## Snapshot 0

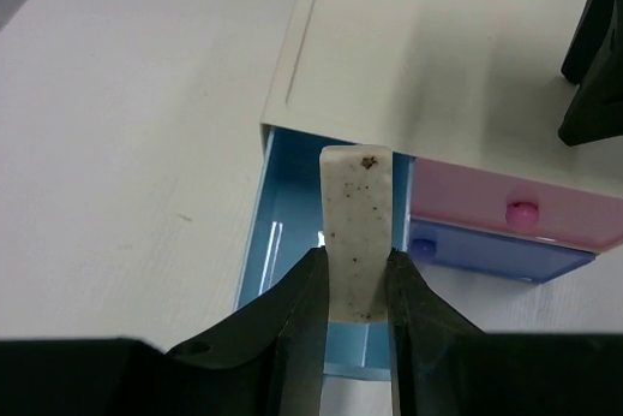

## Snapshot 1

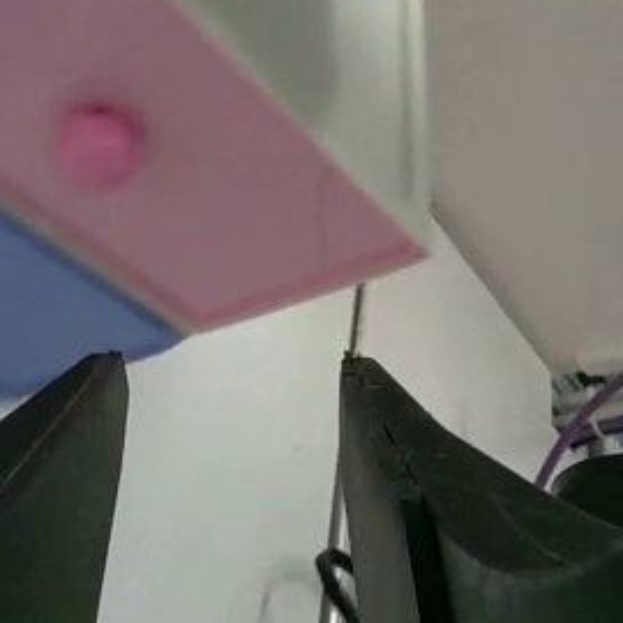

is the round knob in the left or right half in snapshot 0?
right
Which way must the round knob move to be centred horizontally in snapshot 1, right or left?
right
